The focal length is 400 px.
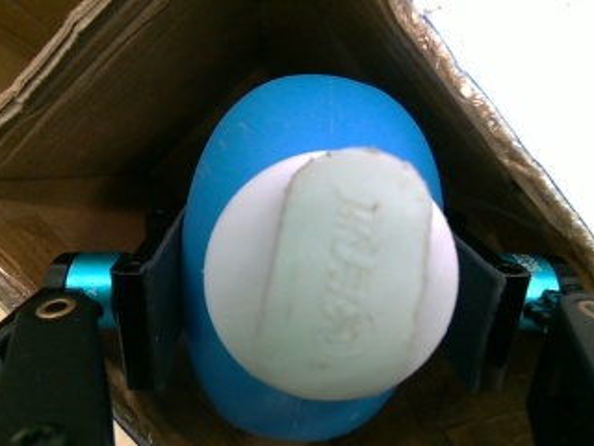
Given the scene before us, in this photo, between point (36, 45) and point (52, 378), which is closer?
point (52, 378)

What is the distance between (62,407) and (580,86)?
29.2 centimetres

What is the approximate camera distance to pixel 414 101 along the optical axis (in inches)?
4.48

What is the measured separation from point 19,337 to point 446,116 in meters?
0.088

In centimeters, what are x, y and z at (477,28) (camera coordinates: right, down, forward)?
(10.3, -11.1, 23.8)

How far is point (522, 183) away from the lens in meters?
0.095

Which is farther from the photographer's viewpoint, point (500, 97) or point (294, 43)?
point (500, 97)

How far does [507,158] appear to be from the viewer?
0.309ft

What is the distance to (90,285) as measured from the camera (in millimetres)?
77

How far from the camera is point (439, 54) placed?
8.9 centimetres

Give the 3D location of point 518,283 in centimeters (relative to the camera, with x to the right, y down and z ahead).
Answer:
(4.0, 1.1, 7.7)

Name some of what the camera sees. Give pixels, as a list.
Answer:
- white cap (331,274)

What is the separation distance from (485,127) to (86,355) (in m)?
0.091

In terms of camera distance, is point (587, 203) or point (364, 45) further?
point (587, 203)

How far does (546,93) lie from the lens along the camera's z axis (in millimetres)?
243

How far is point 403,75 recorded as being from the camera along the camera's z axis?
0.302 feet

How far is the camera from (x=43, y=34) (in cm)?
22.0
